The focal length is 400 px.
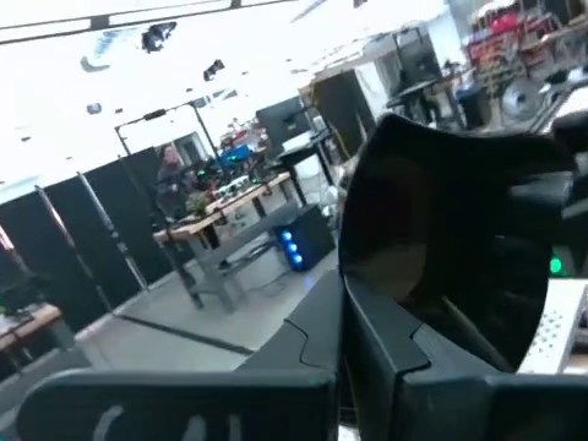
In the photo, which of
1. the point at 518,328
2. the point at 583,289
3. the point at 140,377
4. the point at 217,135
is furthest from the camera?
the point at 217,135

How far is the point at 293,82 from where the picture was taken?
16.729 feet

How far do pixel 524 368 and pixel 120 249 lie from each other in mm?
5223

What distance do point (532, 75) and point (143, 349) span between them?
534.8 centimetres

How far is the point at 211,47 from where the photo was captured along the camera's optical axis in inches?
186.41

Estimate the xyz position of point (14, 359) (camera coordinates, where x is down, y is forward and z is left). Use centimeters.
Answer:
(93.5, 271.8, 187.9)

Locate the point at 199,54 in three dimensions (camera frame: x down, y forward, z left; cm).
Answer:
(-194.4, 470.1, 110.6)

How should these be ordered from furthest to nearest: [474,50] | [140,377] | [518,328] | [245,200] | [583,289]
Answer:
[474,50], [245,200], [583,289], [518,328], [140,377]

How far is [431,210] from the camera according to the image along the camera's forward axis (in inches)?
5.58

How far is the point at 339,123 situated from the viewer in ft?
16.47

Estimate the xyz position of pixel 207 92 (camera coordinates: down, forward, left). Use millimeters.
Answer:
(-1526, 4789, 1024)

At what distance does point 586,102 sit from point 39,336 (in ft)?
11.15

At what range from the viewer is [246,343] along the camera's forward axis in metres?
2.92

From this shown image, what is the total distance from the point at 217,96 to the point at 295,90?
1006mm

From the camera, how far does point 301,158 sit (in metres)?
4.37

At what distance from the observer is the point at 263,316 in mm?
3224

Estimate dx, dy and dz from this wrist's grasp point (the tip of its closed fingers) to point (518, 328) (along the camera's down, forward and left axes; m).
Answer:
(0.019, 0.030, -0.066)

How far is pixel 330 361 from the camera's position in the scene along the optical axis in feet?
0.20

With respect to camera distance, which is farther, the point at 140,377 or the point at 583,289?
the point at 583,289

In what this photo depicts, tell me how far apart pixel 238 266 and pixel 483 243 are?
12.073 feet

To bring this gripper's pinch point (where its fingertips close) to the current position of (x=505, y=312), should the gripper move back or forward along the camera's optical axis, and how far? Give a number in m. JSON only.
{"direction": "forward", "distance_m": 0.033}

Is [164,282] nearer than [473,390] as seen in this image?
No

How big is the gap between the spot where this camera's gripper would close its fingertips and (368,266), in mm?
23

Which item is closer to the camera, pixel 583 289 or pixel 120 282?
pixel 583 289

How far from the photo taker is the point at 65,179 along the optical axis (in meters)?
4.75

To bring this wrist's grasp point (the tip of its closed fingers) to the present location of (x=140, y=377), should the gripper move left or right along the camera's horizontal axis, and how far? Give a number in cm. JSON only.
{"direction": "left", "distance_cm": 2.9}

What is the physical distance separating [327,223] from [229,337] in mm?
1446
